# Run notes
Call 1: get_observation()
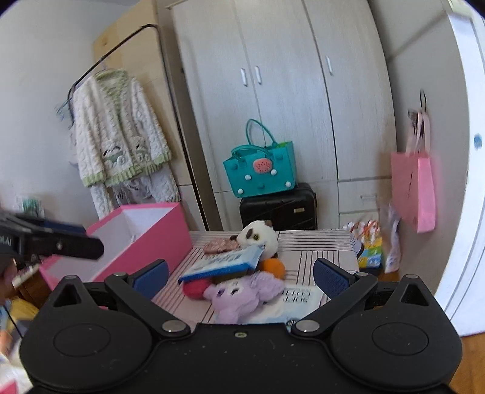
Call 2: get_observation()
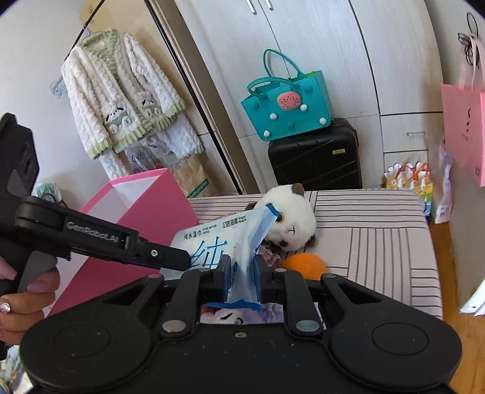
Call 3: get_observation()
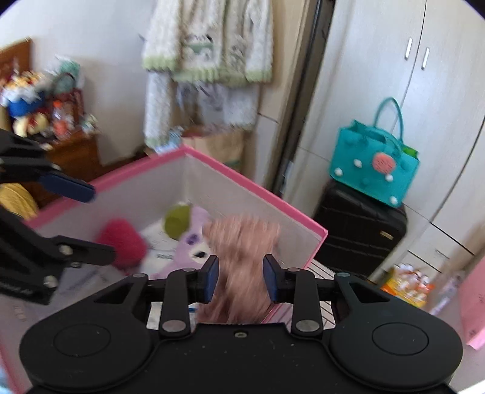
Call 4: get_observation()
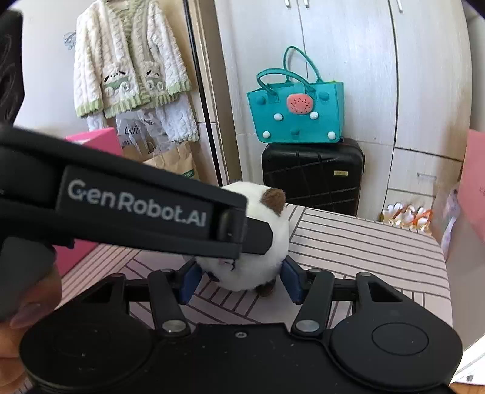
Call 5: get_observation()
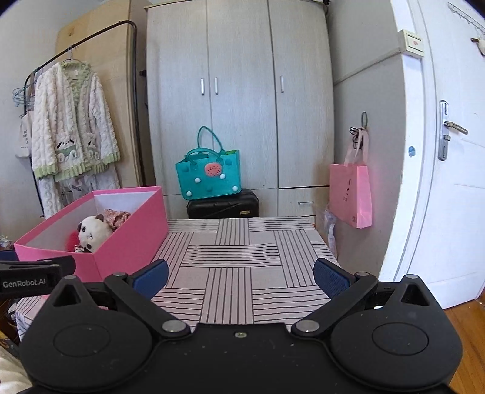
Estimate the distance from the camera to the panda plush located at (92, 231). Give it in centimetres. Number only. 34.2
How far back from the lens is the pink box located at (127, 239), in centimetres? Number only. 31.3
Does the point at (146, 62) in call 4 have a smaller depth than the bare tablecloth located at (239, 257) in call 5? no
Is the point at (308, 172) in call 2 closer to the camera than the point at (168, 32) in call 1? yes
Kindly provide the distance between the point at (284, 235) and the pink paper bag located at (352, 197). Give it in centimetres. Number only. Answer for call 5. 57.8
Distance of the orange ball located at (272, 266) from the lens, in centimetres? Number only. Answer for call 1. 35.1
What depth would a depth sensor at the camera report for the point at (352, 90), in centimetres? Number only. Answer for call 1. 88.8
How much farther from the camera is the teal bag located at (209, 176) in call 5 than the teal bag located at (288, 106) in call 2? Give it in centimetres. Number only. 32.6
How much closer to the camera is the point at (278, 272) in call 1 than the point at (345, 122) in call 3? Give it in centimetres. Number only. 45.0
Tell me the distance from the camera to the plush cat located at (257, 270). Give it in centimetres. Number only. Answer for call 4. 13.1
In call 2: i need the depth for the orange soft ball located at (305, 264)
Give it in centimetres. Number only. 20.7
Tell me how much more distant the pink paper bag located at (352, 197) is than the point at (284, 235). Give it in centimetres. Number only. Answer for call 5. 41.3
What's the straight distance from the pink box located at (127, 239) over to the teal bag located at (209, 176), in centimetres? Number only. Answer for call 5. 77.1
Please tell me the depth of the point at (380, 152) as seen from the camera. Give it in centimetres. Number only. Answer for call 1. 97.8
